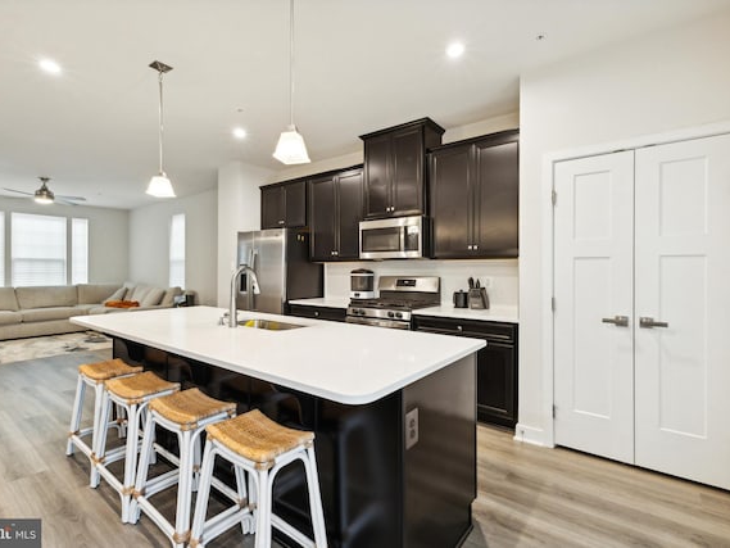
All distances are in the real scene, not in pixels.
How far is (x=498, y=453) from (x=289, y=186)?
3954 mm

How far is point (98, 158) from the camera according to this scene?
505 cm

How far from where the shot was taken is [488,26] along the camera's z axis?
233 cm

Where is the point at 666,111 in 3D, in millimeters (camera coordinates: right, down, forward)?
(1879, -1017, 2327)

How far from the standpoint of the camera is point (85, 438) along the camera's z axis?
108 inches

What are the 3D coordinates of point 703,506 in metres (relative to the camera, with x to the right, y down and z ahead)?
(1.83, 1.26, 2.02)

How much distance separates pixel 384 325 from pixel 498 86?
7.59ft

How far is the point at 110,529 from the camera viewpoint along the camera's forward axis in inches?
71.1

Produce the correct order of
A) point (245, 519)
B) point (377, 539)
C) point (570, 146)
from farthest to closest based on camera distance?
point (570, 146) → point (245, 519) → point (377, 539)

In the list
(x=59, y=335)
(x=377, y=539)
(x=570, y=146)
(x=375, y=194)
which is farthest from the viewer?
(x=59, y=335)

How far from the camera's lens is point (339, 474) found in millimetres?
1496

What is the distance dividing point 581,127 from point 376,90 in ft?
5.31

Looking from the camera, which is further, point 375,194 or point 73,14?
point 375,194

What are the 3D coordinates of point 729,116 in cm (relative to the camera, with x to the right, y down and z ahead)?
(209, -90, 214)

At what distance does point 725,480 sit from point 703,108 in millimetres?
2170

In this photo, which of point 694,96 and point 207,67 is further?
point 207,67

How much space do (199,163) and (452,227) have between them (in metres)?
3.81

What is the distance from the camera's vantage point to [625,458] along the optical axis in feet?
8.02

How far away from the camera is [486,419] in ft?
10.1

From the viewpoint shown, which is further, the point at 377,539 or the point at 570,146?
the point at 570,146

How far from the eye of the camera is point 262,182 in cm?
550

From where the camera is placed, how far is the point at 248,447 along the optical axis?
1336mm

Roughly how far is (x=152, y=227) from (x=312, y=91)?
22.4 feet
